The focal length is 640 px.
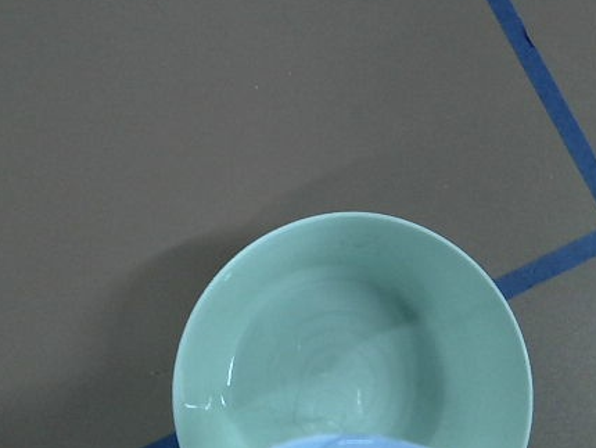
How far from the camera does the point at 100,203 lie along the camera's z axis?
0.260 meters

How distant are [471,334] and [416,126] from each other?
95 millimetres

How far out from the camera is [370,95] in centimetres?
28.0

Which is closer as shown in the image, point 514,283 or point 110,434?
point 110,434

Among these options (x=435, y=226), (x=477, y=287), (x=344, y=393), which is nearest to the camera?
(x=477, y=287)

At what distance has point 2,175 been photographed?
0.259 meters

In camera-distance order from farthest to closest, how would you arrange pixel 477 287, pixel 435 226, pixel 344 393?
1. pixel 435 226
2. pixel 344 393
3. pixel 477 287

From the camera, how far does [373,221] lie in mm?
221

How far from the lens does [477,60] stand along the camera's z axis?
288 mm

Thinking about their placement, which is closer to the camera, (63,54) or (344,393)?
(344,393)

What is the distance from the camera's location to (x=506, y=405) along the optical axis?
8.78 inches

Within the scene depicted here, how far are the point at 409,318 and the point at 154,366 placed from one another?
102mm

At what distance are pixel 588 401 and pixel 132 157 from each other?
0.698 ft

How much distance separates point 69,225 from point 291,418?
11.7cm

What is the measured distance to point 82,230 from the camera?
0.256 meters

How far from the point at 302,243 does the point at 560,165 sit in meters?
0.128

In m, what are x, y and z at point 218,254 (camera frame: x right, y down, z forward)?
(-0.032, 0.012, 0.259)

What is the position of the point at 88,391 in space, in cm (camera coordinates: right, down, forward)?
(-8.1, 6.5, 24.3)

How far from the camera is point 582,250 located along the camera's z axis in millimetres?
273

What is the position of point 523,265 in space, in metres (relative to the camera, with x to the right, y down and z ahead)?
(0.095, 0.018, 0.269)

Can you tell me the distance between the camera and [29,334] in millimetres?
246

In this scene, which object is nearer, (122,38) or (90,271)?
(90,271)

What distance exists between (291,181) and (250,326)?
6.4 cm
